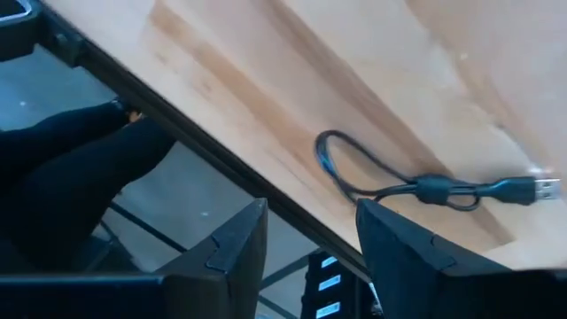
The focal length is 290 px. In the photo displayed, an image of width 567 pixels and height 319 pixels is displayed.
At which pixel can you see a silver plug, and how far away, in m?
(538,187), 0.177 m

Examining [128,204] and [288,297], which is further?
[288,297]

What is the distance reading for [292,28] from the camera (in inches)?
6.02

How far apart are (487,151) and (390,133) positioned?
0.058 m

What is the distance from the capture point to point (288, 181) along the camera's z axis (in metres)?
0.217

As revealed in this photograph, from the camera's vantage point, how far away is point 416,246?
0.068 metres

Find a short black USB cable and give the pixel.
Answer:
[416, 188]

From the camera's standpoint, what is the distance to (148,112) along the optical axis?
204 mm

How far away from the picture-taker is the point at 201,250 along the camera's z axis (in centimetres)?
6.6

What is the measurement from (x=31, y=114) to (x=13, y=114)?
104 mm

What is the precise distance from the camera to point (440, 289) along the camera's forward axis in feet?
0.189

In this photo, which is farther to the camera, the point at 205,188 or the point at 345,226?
the point at 205,188

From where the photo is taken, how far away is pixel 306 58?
16.1cm

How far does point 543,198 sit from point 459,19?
5.16 inches

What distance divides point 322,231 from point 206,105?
13.8 cm

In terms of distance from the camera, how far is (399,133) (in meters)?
0.176

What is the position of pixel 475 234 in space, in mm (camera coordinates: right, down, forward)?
(138, 55, 211)

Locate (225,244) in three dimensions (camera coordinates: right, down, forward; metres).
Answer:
(-0.015, 0.020, 0.069)

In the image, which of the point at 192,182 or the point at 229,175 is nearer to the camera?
the point at 229,175
